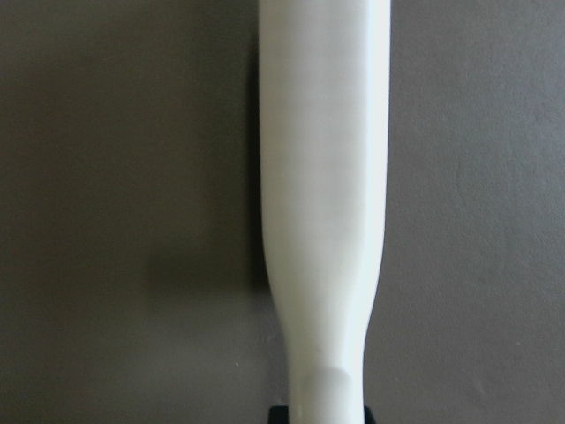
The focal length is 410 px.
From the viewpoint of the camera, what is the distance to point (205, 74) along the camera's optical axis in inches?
6.99

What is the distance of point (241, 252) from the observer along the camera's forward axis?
0.182 metres

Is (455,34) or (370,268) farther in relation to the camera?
(455,34)

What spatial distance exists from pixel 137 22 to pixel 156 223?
8.8 centimetres

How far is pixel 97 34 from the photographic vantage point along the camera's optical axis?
0.177 meters

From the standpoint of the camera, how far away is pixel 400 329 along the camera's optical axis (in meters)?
0.184

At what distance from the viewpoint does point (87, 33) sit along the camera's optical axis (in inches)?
6.97

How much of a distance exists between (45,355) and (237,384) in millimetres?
89

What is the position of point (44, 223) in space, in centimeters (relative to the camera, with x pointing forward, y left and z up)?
(18.2, 10.7, -0.6)

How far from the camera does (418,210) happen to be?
0.181 meters

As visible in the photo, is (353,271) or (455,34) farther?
(455,34)

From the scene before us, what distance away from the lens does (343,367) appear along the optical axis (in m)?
0.115

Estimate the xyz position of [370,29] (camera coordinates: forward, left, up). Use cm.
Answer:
(12.1, -2.6, 5.4)

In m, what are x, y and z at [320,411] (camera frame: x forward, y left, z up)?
(0.112, -0.010, -0.055)

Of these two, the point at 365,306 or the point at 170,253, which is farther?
the point at 170,253

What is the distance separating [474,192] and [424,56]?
0.206ft

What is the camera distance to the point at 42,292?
184mm

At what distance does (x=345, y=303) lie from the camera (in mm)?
117

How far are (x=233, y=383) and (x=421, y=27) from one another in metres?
0.178

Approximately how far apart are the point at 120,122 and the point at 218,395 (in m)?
0.130
